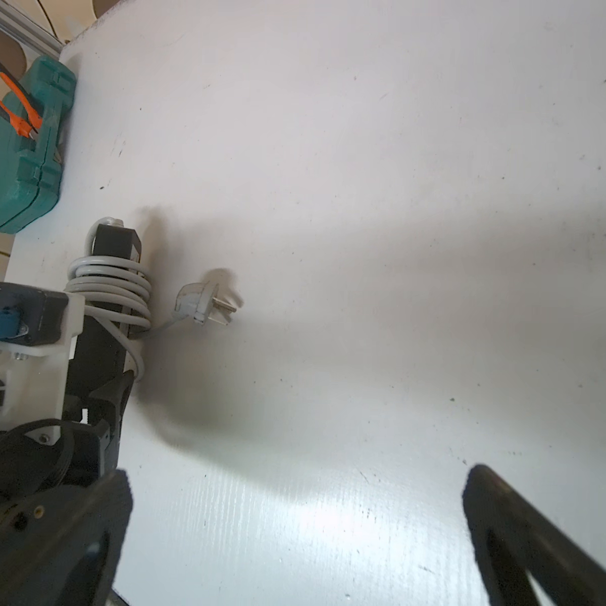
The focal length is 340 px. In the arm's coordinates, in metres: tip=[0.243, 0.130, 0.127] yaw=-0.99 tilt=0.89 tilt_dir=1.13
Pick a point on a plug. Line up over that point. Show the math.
Plug: pixel (200, 301)
Where the gripper would land: (404, 443)
Offset right in the image ≈ -0.148 m
Offset up in the image ≈ 0.093 m
Image right, in the arm's axes = (cos(yaw), sin(yaw)) = (cos(-0.99), sin(-0.99)) = (0.549, -0.836)
Image up, in the arm's axes = (-sin(yaw), cos(yaw)) = (0.836, 0.549)
Move = offset right × image right + offset up × image up = -0.148 × (0.549, -0.836) + 0.093 × (0.836, 0.549) = (-0.004, 0.175) m
New position = tip + move = (0.243, 0.130) + (-0.004, 0.175) = (0.239, 0.305) m
Length of the move = √((-0.004)² + 0.175²) = 0.175 m
Lined up already (within 0.02 m)? 0.175 ≥ 0.02, so no
